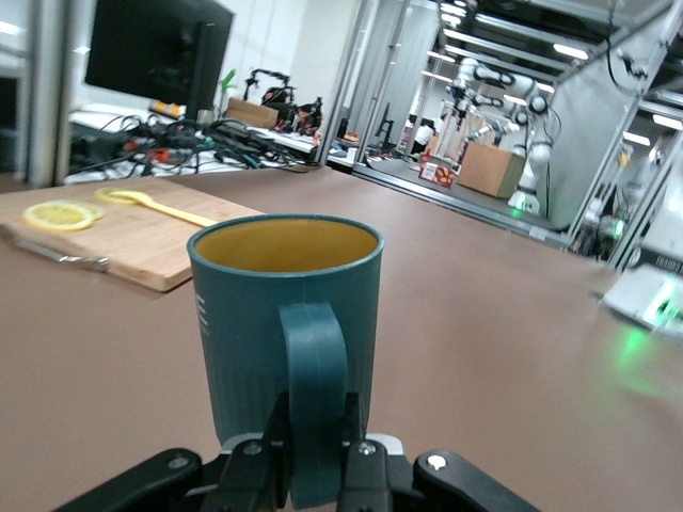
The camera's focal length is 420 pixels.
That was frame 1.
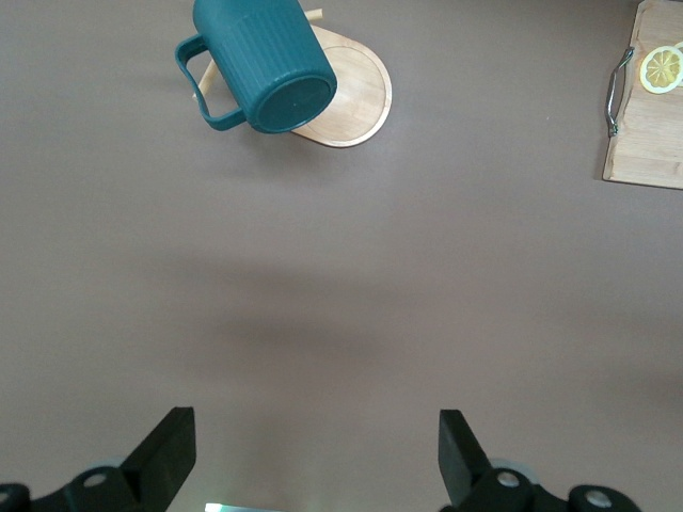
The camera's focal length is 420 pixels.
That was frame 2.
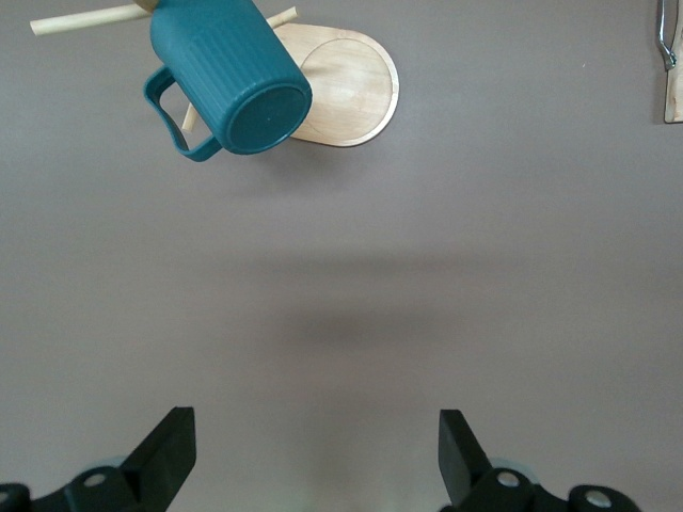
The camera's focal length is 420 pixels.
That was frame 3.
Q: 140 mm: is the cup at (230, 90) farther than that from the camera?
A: Yes.
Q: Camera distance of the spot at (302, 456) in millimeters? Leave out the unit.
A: 635
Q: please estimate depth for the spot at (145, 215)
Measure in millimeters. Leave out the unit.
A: 568
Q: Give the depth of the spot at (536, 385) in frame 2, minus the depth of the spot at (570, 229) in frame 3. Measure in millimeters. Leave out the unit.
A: 117
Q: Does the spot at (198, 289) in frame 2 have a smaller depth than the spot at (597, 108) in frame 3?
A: No.
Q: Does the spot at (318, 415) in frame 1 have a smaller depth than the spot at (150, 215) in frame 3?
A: Yes.
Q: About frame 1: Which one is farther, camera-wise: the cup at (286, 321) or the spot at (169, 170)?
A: spot at (169, 170)
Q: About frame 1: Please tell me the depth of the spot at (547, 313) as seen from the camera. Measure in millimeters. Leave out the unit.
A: 714
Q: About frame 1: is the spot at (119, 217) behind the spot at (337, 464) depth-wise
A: Yes.
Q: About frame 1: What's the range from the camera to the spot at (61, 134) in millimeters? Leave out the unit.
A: 520
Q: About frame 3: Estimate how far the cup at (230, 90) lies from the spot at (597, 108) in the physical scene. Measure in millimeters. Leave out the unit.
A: 462
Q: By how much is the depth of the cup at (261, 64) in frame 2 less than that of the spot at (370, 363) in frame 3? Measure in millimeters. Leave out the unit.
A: 311
